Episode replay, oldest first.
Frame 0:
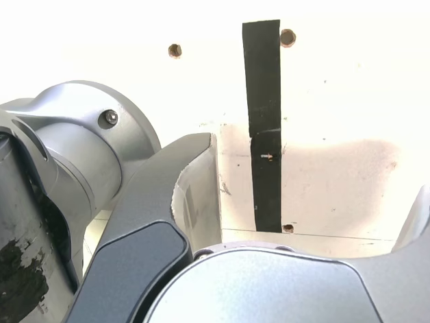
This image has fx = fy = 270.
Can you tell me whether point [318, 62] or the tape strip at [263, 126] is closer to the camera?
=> Point [318, 62]
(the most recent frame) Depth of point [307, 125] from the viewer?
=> Roughly 16.4 cm
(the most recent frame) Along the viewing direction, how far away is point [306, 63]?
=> Roughly 14.7 cm
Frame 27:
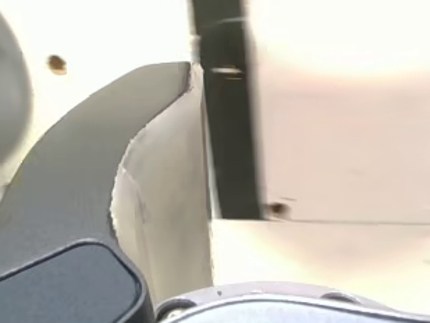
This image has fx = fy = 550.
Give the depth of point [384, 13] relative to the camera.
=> Roughly 17.2 cm
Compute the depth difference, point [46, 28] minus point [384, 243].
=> Roughly -3.7 cm
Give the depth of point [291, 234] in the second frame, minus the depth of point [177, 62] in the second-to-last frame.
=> 7.0 cm
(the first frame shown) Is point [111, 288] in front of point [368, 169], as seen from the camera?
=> Yes
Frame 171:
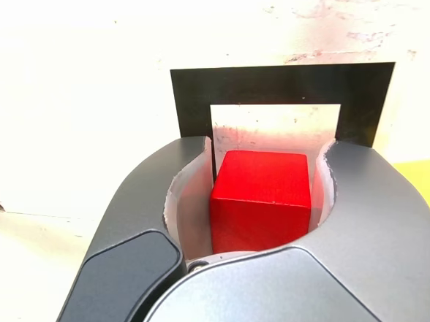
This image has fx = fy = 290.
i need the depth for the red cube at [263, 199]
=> Roughly 11.1 cm
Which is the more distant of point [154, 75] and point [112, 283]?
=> Point [154, 75]
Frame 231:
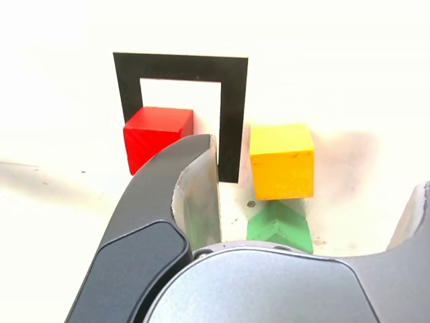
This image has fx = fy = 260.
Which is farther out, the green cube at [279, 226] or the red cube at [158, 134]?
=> The green cube
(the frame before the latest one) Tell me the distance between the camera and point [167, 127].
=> Roughly 15.5 cm
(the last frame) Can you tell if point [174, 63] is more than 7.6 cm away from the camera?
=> Yes
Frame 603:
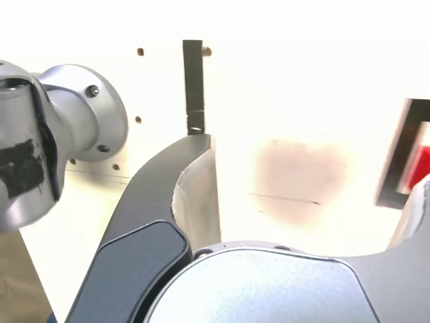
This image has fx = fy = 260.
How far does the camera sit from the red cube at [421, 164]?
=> Roughly 22.9 cm
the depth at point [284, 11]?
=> Roughly 20.4 cm
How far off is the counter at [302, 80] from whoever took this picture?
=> Roughly 22.3 cm
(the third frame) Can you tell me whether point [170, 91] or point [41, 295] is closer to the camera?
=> Point [170, 91]
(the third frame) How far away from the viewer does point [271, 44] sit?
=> Roughly 12.3 cm
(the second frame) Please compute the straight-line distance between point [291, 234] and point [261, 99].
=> Roughly 6.5 cm
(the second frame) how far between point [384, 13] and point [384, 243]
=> Roughly 9.9 cm
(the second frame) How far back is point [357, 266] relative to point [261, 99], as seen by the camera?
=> Roughly 4.1 cm
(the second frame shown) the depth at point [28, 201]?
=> Roughly 8.1 cm
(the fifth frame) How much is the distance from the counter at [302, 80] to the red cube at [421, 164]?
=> Roughly 12.9 cm
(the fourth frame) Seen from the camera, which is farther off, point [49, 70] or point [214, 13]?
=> Point [49, 70]
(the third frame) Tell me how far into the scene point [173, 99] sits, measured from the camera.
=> Roughly 14.5 cm
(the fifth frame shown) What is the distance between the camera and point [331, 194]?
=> Roughly 26.3 cm
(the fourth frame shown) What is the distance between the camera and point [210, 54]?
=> Roughly 18.0 cm
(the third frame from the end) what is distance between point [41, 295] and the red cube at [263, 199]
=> Roughly 31.8 cm
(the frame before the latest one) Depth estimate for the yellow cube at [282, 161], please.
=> Roughly 17.3 cm
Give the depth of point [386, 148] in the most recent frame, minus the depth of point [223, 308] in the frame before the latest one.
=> 18.0 cm
